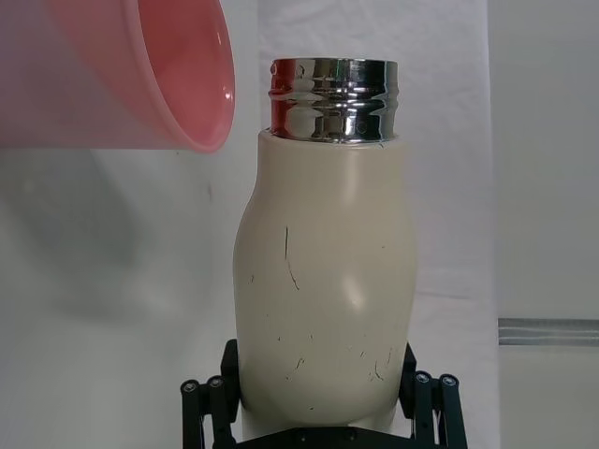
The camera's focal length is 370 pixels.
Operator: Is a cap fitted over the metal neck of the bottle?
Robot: No, the metal neck is exposed and has no cap on it.
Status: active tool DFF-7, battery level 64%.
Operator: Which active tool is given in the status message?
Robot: DFF-7
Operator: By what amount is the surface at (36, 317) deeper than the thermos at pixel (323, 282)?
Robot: The gap is 0.040 metres.
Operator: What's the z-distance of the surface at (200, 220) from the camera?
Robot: About 0.302 metres.
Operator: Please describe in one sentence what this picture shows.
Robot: A black gripper is positioned around a scratched cream-coloured bottle with a shiny metal neck, while a pink container appears at the upper left above a pale surface.
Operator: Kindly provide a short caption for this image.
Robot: Gripper with cream bottle and pink container
